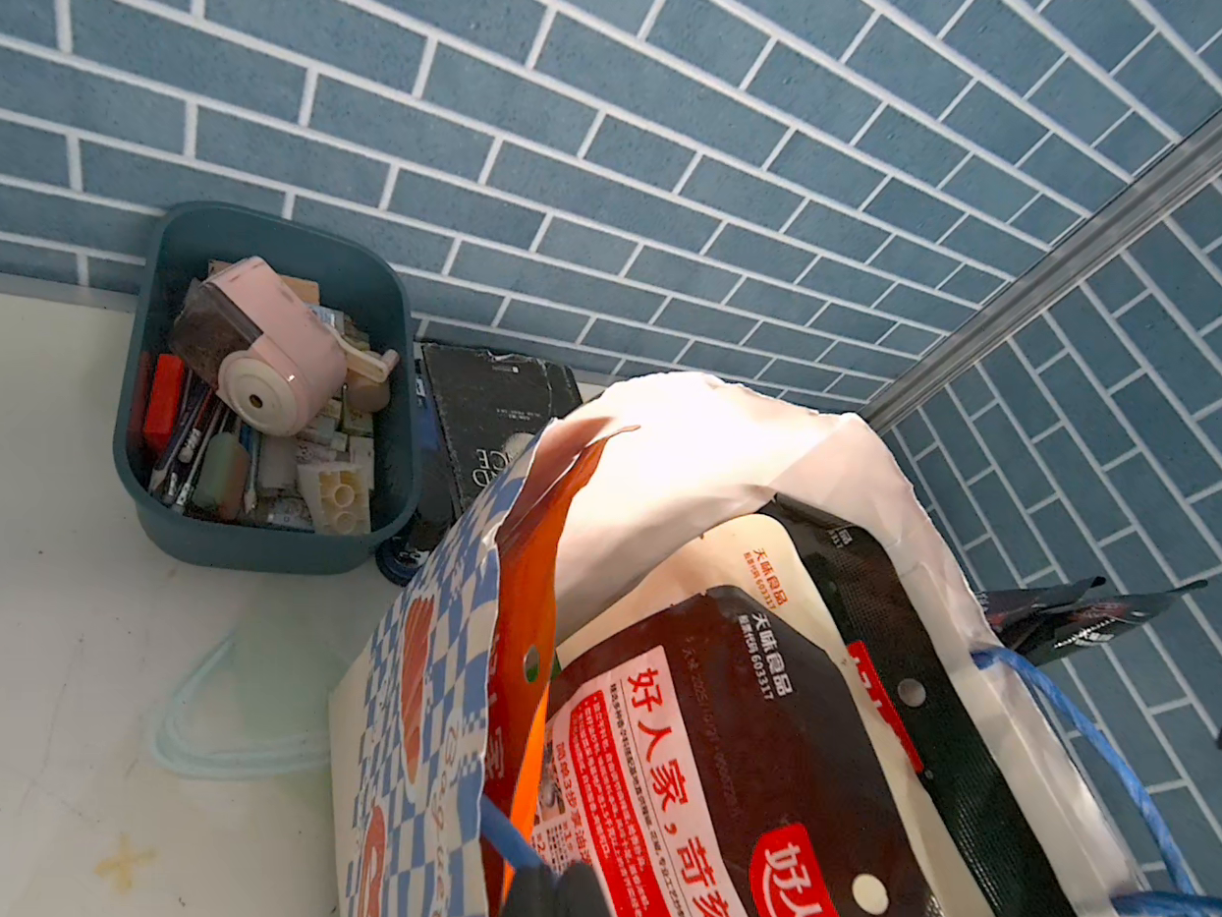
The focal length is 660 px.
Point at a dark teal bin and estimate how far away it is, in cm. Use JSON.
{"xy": [205, 234], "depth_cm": 45.2}
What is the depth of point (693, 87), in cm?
46.1
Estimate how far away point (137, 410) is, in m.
0.373
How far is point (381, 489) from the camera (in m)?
0.452
